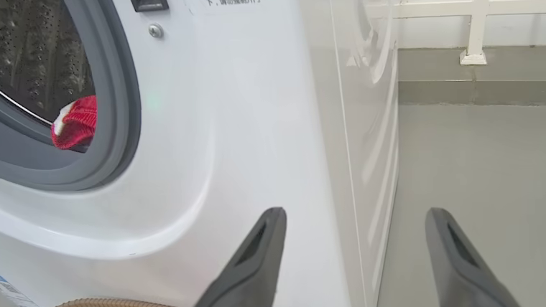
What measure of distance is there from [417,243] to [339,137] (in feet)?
1.35

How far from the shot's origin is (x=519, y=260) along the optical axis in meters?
0.47

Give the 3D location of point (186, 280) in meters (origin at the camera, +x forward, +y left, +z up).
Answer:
(0.374, 0.086, -0.130)

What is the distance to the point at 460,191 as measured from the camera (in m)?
0.61

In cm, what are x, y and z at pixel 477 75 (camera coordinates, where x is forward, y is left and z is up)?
(82.6, -52.4, 20.4)

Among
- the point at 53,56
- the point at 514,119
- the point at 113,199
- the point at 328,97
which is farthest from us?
the point at 514,119

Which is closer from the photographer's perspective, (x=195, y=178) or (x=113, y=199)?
(x=195, y=178)

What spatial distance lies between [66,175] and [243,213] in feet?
0.62

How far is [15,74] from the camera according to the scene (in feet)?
1.63

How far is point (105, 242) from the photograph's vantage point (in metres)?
0.41

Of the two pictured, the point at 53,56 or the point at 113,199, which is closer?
the point at 113,199

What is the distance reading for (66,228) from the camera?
1.408ft

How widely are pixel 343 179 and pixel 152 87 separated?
0.14 metres

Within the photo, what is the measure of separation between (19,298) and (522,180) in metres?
0.88

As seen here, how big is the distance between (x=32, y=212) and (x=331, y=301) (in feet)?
1.12

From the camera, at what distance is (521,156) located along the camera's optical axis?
0.64m

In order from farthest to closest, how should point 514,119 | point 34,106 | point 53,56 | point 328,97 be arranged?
point 514,119 → point 53,56 → point 34,106 → point 328,97

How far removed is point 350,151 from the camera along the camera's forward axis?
24.9 centimetres

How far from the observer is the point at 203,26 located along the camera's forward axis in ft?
0.61

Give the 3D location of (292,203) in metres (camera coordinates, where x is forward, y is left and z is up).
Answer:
(0.245, -0.014, -0.035)

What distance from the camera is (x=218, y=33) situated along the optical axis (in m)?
0.18

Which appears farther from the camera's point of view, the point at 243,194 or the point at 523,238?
the point at 523,238

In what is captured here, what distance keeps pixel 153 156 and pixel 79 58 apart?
378 mm
